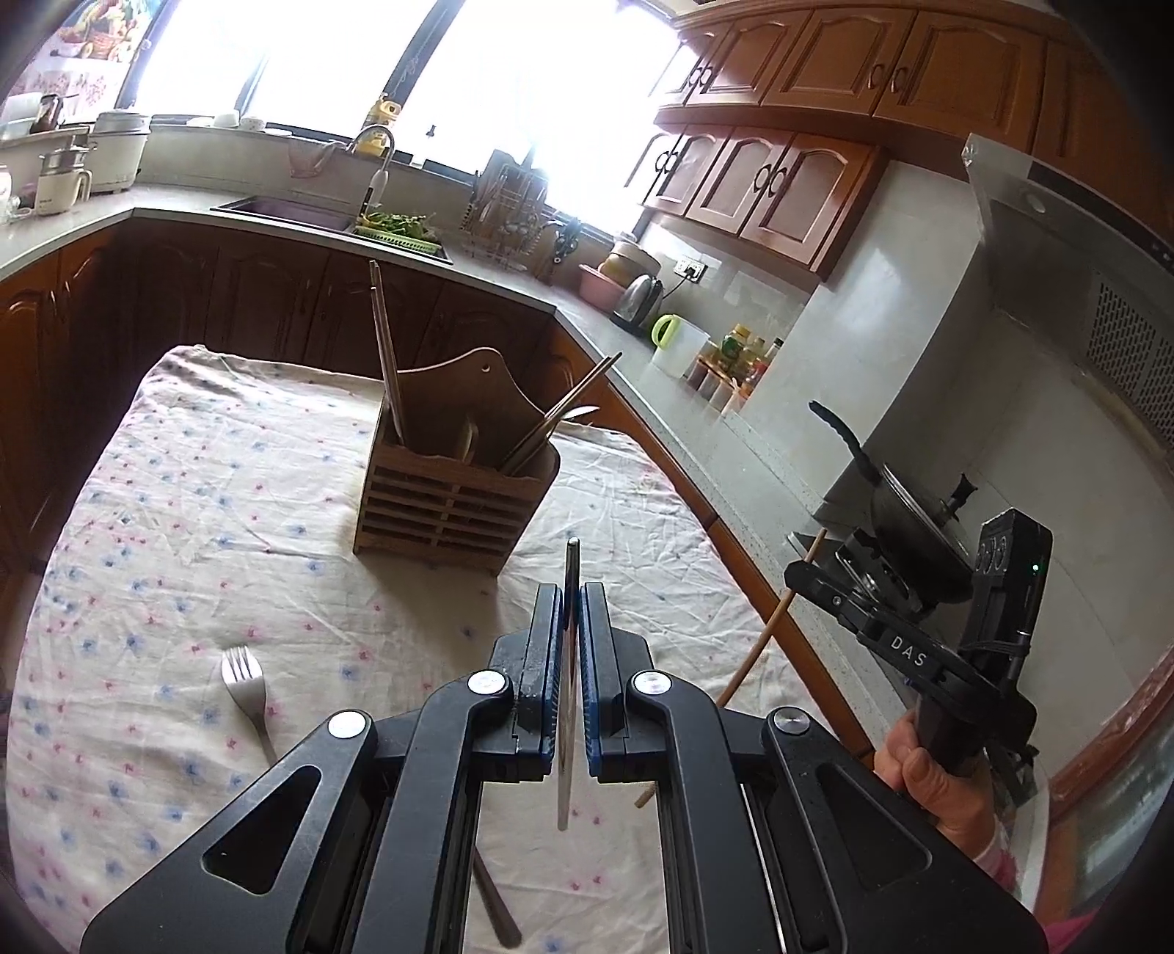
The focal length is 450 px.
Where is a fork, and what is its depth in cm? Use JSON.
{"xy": [245, 683], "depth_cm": 21.4}
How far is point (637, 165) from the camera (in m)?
1.584
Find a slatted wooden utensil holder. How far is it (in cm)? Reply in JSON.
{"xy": [454, 476], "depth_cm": 34.2}
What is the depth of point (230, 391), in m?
0.426
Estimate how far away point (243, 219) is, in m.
0.850
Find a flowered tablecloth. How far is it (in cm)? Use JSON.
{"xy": [219, 514], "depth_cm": 30.8}
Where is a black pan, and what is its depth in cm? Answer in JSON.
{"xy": [916, 527], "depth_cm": 56.1}
